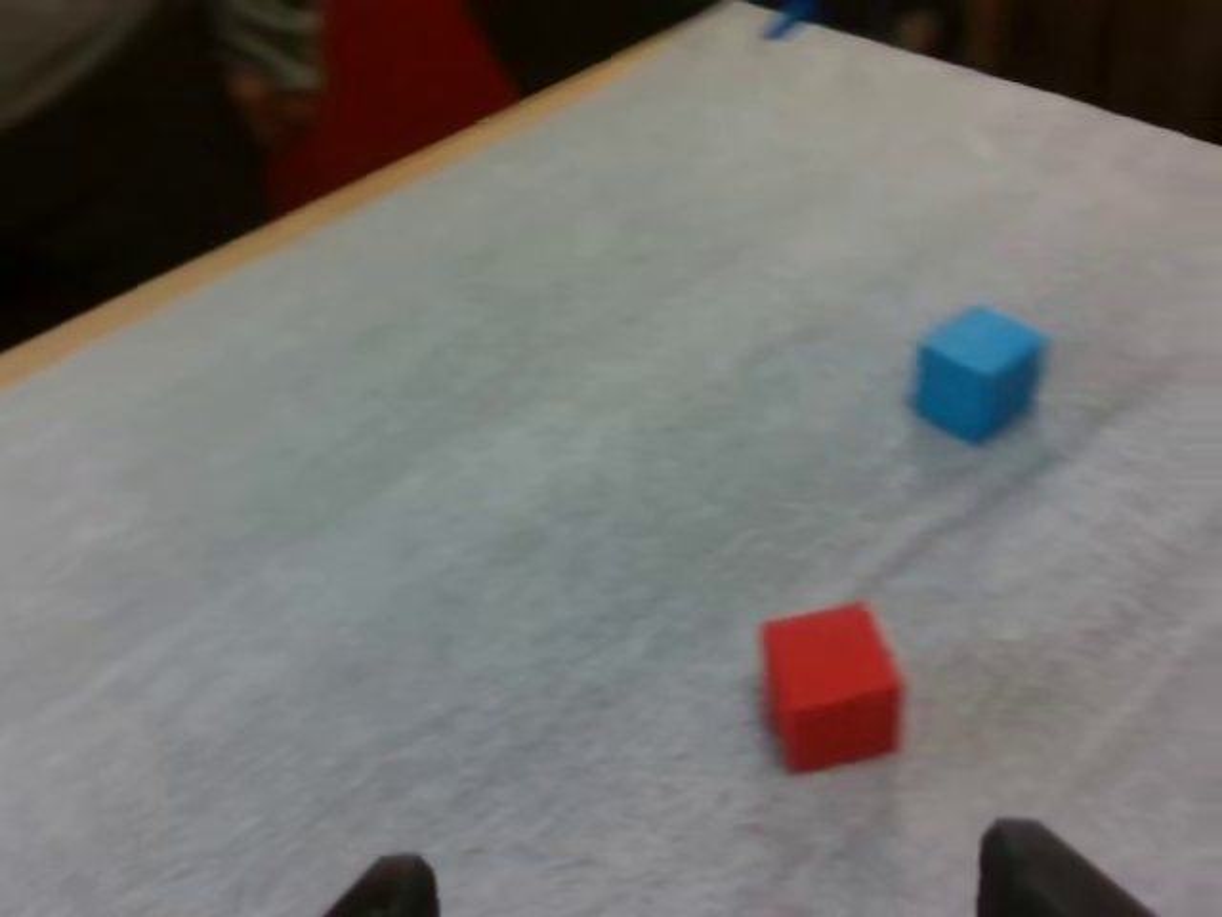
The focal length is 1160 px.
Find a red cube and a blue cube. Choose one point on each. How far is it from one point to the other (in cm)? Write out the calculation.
Red cube: at (829, 667), depth ≈ 36.0 cm
Blue cube: at (978, 362), depth ≈ 44.1 cm
Difference in the image plane ≈ 12.4 cm
Depth difference = 44.1 - 36.0 = 8.1 cm
Distance = √(difference in the image plane² + depth difference²) = √(12.4² + 8.1²) = 14.8 cm
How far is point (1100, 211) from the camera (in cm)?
53.5
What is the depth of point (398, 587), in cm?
43.1
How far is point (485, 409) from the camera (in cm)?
49.0
